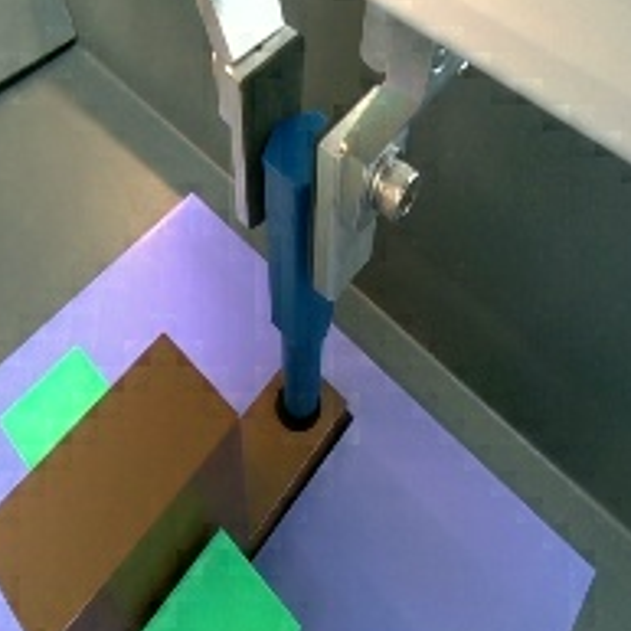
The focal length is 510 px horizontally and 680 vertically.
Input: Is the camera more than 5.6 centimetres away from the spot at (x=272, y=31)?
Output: Yes.
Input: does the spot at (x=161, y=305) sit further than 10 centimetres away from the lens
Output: Yes.
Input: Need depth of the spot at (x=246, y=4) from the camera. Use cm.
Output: The depth is 12.3 centimetres.
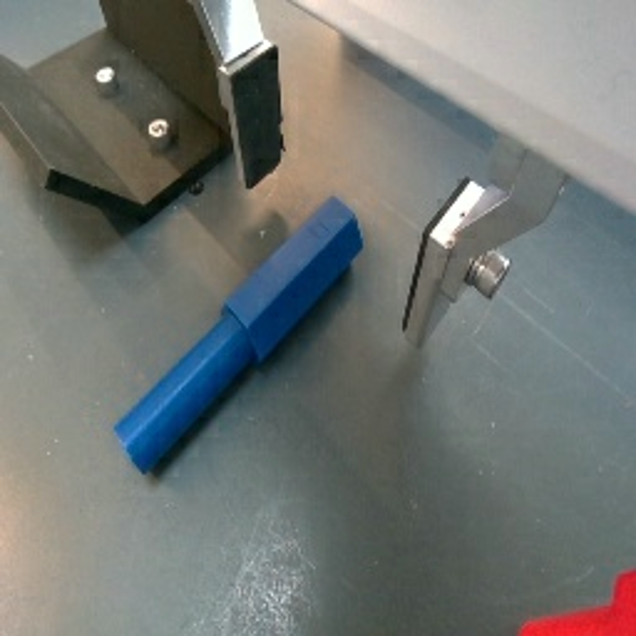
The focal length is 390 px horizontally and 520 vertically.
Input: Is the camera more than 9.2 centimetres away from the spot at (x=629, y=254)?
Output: Yes.
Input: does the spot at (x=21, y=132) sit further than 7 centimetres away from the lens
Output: Yes.
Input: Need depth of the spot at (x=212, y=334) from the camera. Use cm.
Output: The depth is 13.0 centimetres.
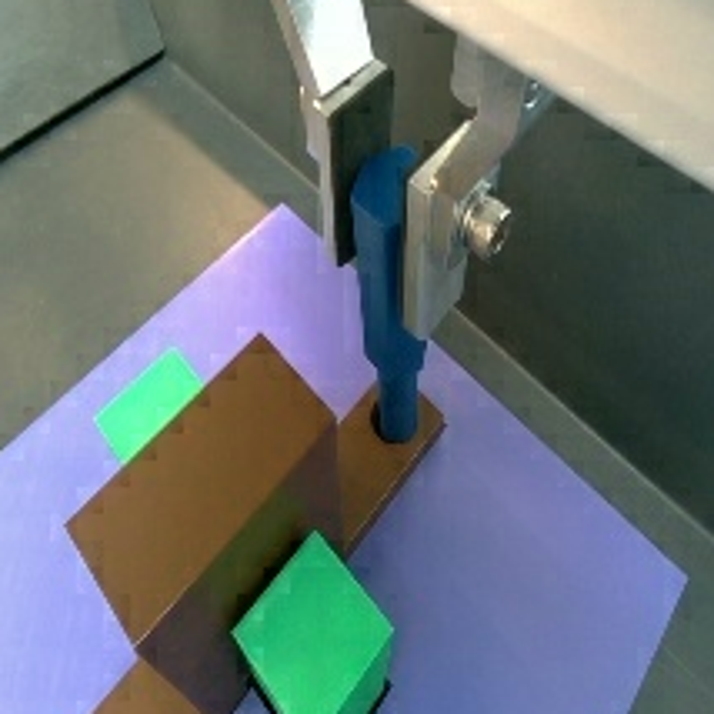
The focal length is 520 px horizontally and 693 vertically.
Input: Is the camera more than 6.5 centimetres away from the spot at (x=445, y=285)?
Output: Yes.
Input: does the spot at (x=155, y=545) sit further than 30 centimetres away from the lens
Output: No.
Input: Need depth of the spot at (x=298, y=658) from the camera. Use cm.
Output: The depth is 12.6 centimetres.
